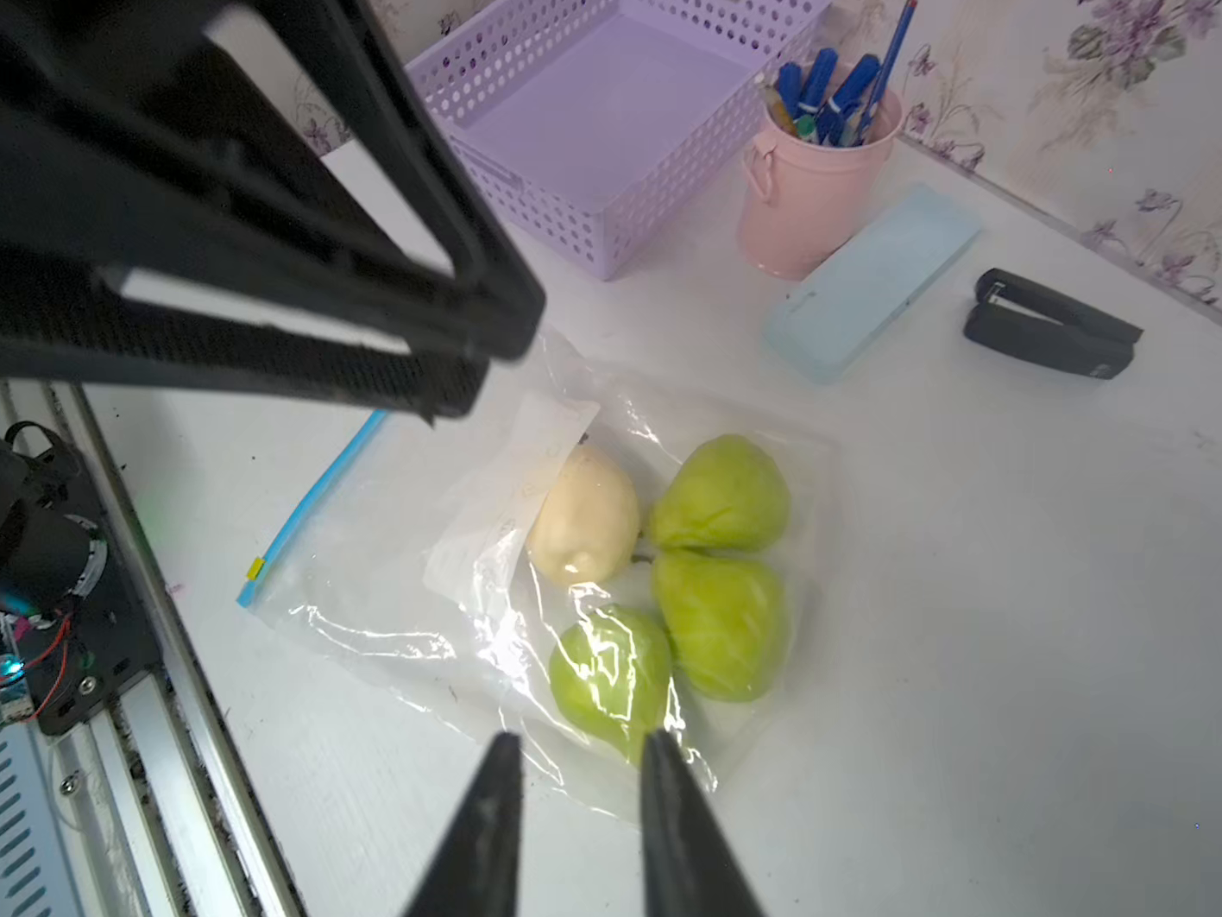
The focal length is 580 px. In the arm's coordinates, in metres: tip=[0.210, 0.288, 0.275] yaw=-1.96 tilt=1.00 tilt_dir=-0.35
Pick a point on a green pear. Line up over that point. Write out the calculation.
Green pear: at (723, 509)
Going straight down, the gripper lands at: (602, 789)
Error right in the image ≈ 0.074 m
Error up in the image ≈ 0.132 m
Image right, in the arm's axes = (cos(yaw), sin(yaw)) = (cos(-1.96), sin(-1.96)) = (-0.379, -0.925)
Image up, in the arm's axes = (-sin(yaw), cos(yaw)) = (0.925, -0.379)
Move = error right × image right + error up × image up = 0.074 × (-0.379, -0.925) + 0.132 × (0.925, -0.379) = (0.094, -0.118) m
Goal = tip + move = (0.210, 0.288) + (0.094, -0.118) = (0.304, 0.170) m
Length of the move = √(0.094² + (-0.118)²) = 0.151 m
Lined up before the move (within 0.02 m)? 0.151 ≥ 0.02, so no
